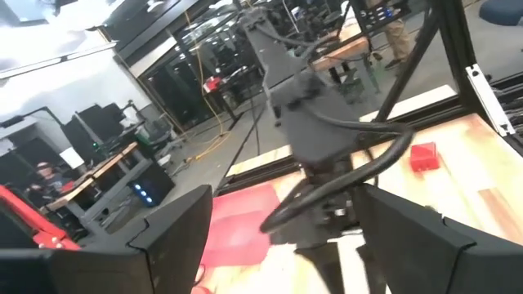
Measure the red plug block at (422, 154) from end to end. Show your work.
Real size ≈ 5.7 cm
Edge pixels: (421, 143), (425, 170)
Apparent size = sqrt((425 - 421)^2 + (170 - 143)^2) = 27 px
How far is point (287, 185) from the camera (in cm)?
74.0
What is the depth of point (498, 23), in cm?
168.5
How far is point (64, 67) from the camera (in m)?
4.108
